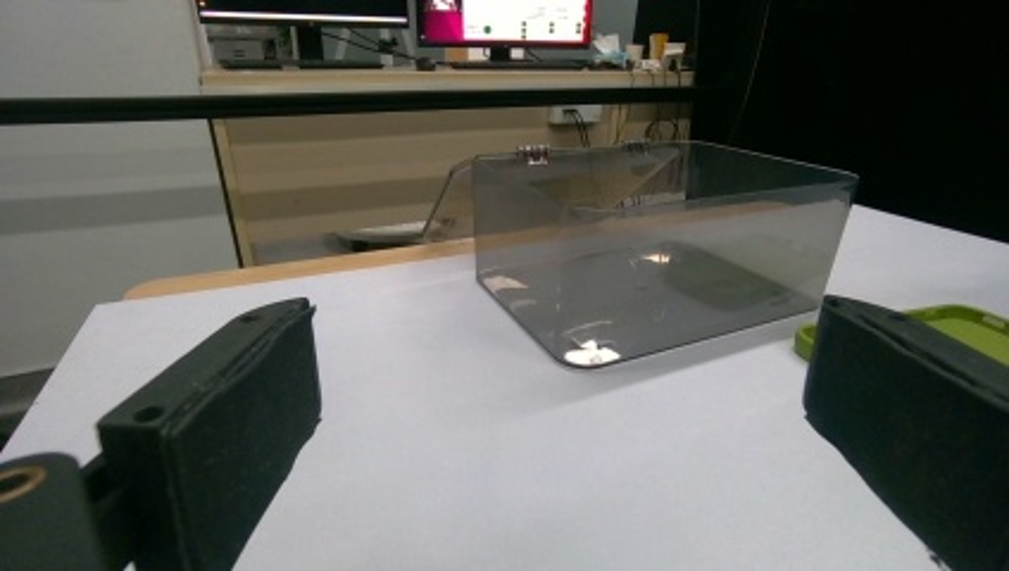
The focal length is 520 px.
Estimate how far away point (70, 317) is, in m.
1.249
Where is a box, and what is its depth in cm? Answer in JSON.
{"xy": [657, 246], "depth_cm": 28.8}
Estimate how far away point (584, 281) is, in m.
0.283
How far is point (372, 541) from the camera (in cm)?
19.9
